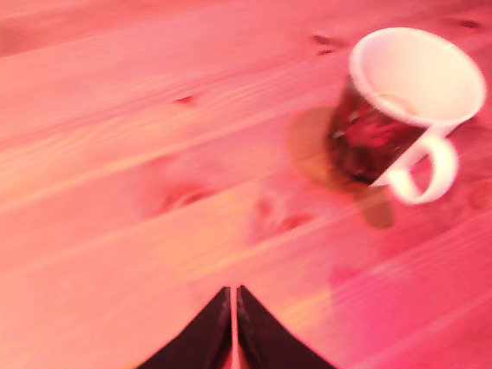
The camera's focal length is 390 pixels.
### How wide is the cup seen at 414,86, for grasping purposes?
about 6.5 cm

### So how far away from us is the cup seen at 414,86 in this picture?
about 28.6 cm

